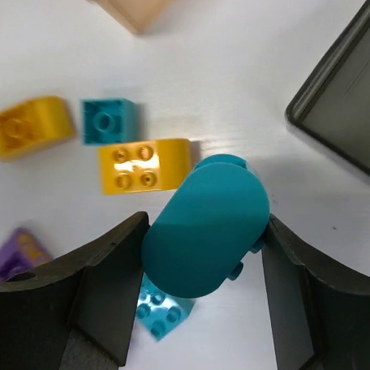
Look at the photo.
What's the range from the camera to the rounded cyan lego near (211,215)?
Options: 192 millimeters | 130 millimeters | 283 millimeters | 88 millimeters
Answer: 130 millimeters
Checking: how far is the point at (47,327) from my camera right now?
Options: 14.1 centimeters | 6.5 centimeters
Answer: 6.5 centimeters
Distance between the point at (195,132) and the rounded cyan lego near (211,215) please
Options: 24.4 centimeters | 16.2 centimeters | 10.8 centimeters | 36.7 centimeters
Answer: 10.8 centimeters
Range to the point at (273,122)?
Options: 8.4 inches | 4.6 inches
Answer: 8.4 inches
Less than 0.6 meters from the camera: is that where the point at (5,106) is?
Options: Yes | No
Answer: Yes
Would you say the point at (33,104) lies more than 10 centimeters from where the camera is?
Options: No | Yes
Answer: Yes
